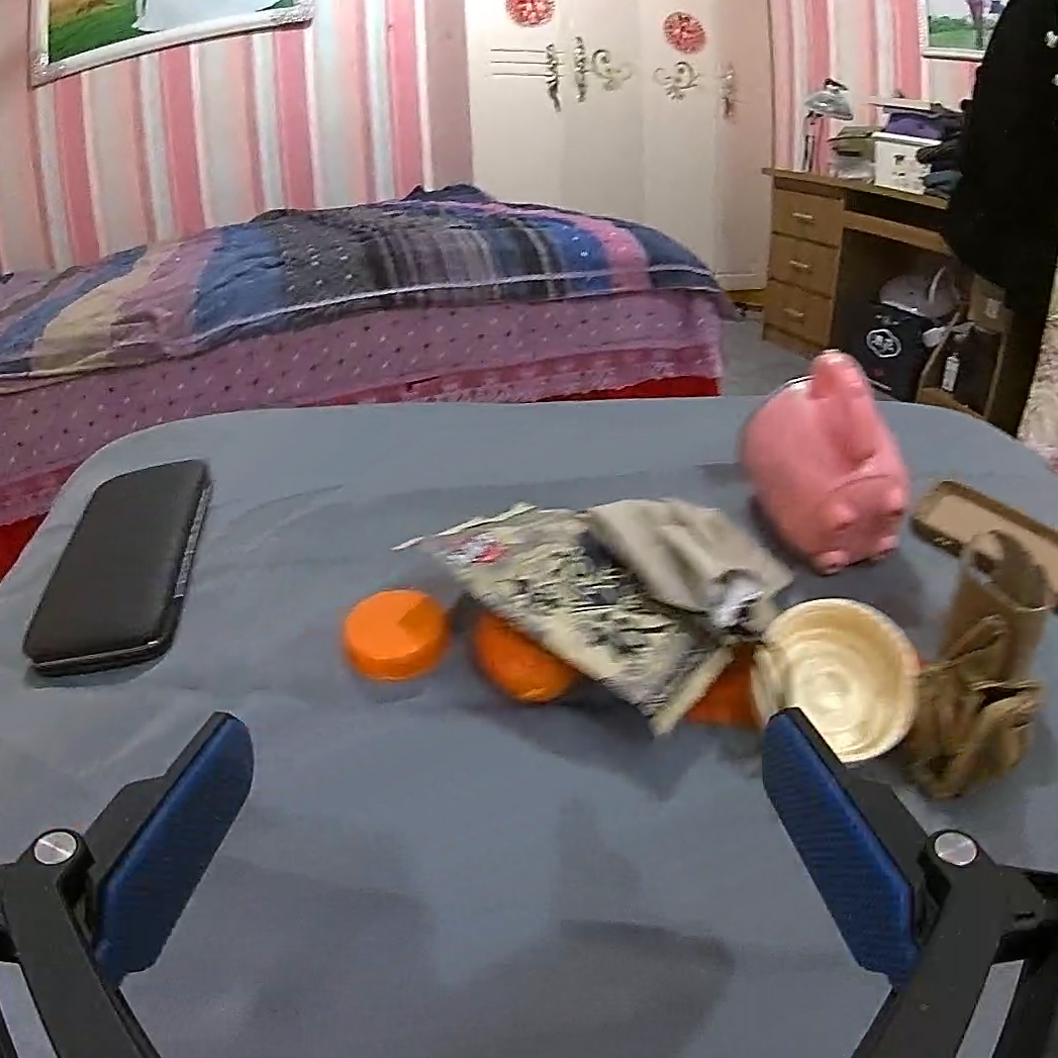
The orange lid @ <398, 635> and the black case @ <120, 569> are 15.1 cm apart.
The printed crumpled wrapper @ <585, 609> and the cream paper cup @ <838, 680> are 9.6 cm apart.
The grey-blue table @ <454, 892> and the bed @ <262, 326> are 97.7 cm apart.
